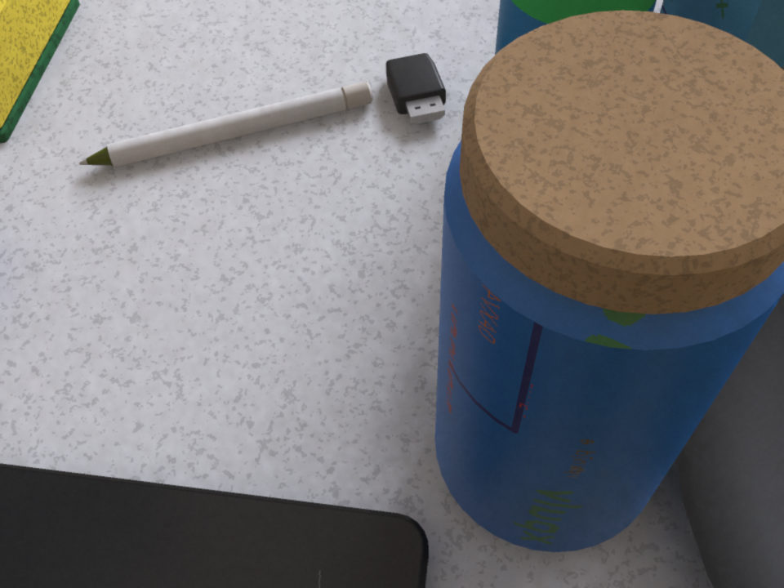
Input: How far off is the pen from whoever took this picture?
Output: 32.7 centimetres
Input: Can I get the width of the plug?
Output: 2.1 centimetres
